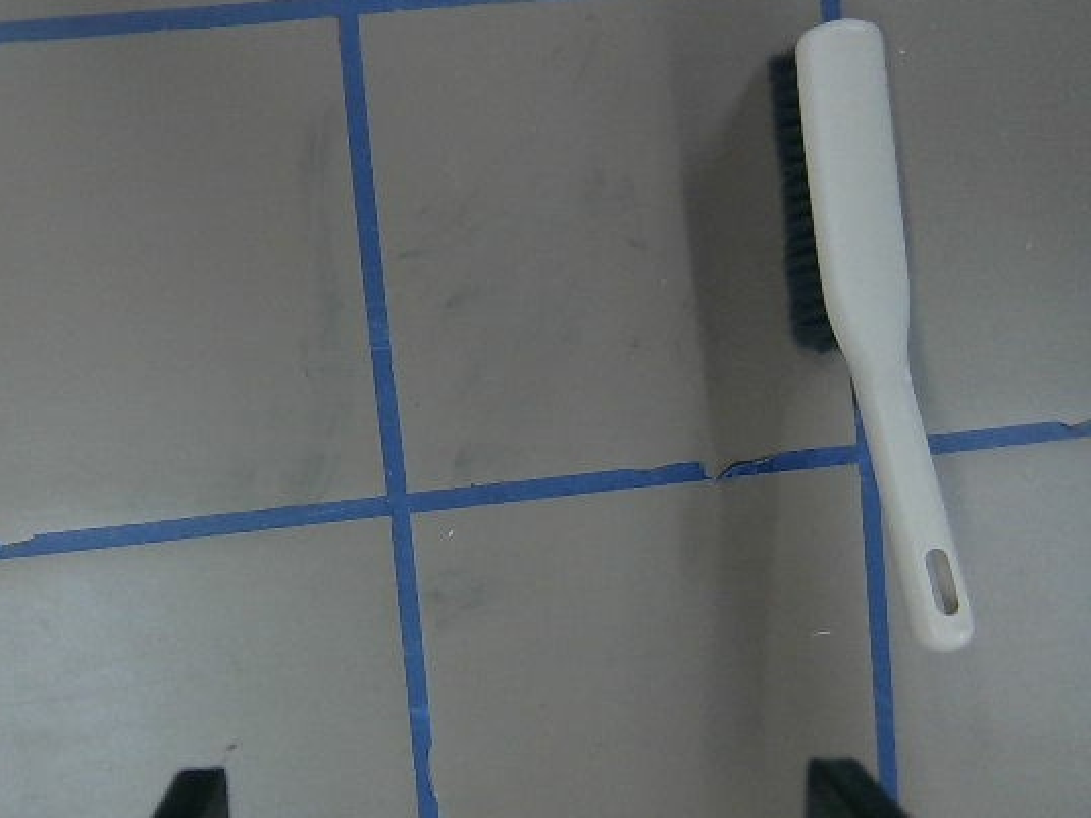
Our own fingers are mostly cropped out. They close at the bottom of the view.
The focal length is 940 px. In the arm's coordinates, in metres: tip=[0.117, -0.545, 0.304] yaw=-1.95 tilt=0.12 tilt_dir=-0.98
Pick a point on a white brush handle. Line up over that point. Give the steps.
White brush handle: at (839, 54)
Where the gripper would land: (429, 562)
Gap right in the picture ≈ 0.183 m
Gap up in the picture ≈ 0.231 m
Picture right, in the arm's axes = (cos(yaw), sin(yaw)) = (cos(-1.95), sin(-1.95)) = (-0.370, -0.929)
Picture up, in the arm's axes = (-sin(yaw), cos(yaw)) = (0.929, -0.370)
Move = gap right · picture right + gap up · picture up = 0.183 · (-0.370, -0.929) + 0.231 · (0.929, -0.370) = (0.147, -0.255) m
Target = tip + move = (0.117, -0.545) + (0.147, -0.255) = (0.264, -0.800) m
Length of the move = √(0.147² + (-0.255)²) = 0.294 m
Lined up before moving (within 0.02 m)? 0.294 ≥ 0.02, so no
